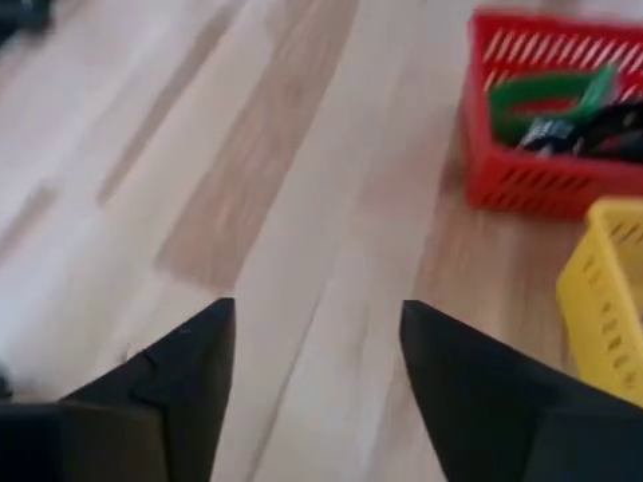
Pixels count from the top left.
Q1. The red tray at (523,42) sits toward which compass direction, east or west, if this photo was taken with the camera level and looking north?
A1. east

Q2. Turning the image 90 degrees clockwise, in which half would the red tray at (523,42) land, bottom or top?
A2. bottom

